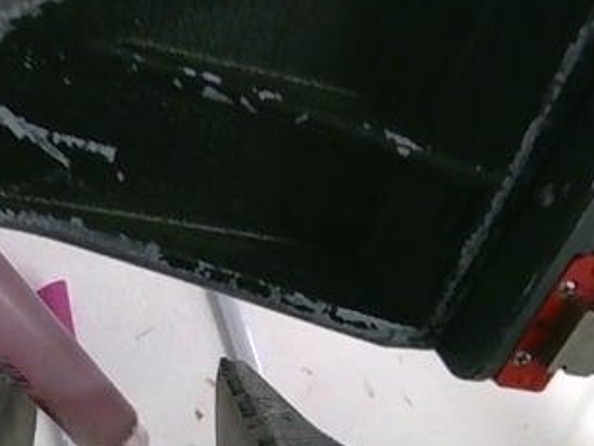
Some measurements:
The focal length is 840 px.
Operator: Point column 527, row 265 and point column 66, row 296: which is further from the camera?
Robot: Point column 66, row 296.
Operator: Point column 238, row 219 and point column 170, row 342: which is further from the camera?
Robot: Point column 170, row 342.
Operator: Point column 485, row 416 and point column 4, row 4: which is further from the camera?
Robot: Point column 485, row 416.
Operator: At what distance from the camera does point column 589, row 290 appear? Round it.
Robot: Approx. 0.10 m.
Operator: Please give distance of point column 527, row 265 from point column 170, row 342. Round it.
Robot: Approx. 0.22 m.
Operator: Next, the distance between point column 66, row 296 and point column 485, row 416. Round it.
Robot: Approx. 0.27 m.
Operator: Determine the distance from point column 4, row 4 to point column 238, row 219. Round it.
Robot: Approx. 0.04 m.
